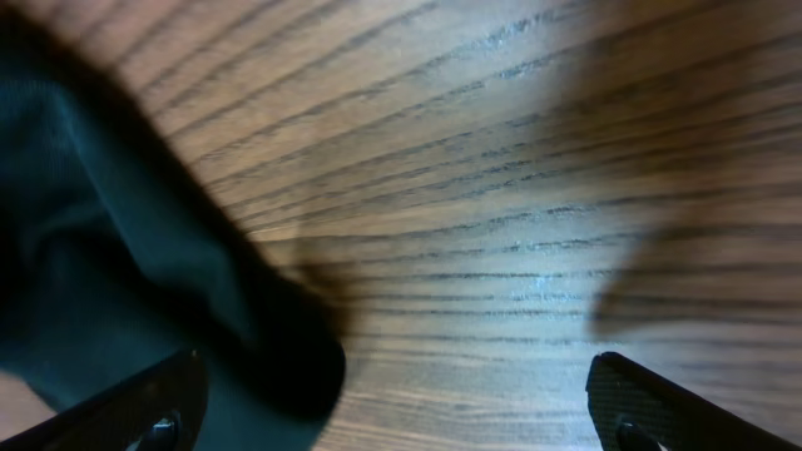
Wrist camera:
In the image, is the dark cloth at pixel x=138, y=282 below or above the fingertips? above
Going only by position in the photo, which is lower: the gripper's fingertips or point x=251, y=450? point x=251, y=450
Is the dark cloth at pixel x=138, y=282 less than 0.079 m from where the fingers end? no
